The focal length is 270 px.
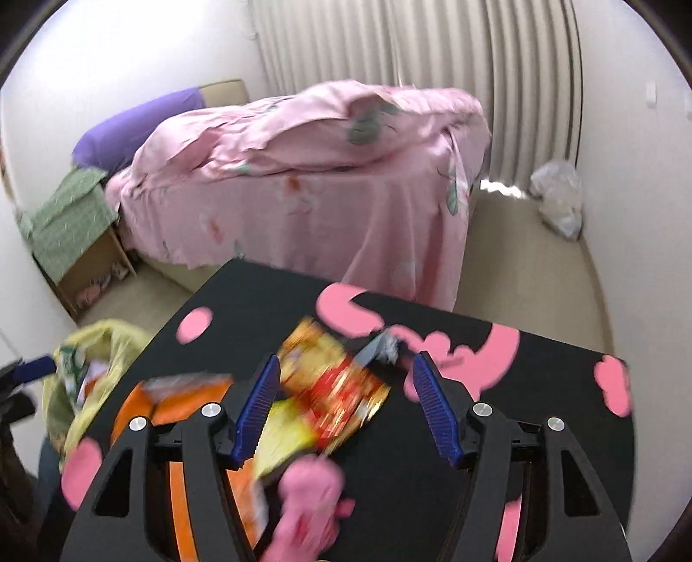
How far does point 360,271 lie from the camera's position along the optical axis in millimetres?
380

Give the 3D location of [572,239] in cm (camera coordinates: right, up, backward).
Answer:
(131.1, 29.4, -111.8)

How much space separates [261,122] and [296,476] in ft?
1.608

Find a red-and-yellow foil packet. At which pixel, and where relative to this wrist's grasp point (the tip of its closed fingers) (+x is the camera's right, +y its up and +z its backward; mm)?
[333,385], offset (-10, -27, -41)

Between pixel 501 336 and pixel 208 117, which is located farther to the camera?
pixel 208 117

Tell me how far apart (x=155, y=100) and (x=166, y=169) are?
1.614 m

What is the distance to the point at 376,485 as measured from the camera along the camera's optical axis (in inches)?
5.73

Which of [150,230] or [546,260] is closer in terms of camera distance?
[150,230]

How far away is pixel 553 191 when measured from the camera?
107.8 centimetres

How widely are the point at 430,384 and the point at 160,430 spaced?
9.9cm

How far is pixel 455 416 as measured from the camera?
0.074 metres

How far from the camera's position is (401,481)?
5.77 inches

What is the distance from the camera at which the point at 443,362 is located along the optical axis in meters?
0.214

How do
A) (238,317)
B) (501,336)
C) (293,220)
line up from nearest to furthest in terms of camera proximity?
(501,336)
(238,317)
(293,220)

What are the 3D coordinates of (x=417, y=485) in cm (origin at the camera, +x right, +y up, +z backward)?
(4.9, -13.4, -14.3)

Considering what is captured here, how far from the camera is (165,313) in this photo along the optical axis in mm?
1054

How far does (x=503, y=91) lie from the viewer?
47.36 inches

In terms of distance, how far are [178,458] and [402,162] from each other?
1.254 feet
